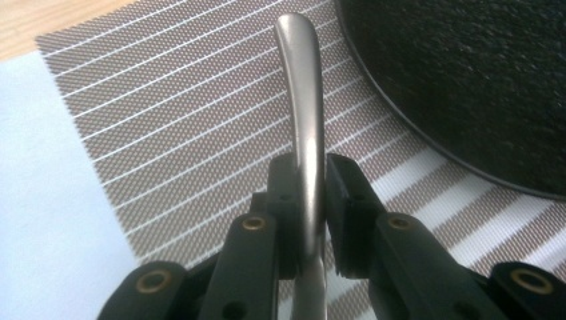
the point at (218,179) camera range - 0.14 metres
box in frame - no
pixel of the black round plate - (467,80)
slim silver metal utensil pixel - (302,94)
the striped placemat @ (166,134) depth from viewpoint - 0.14 metres
